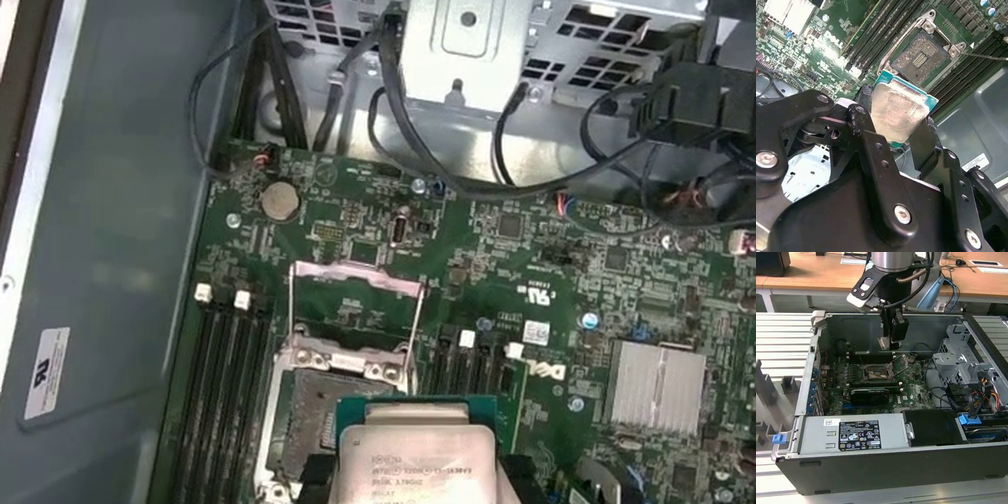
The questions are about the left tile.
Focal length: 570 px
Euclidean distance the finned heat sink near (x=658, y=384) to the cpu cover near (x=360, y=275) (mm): 161
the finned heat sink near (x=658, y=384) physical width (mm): 47
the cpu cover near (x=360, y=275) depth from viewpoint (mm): 302
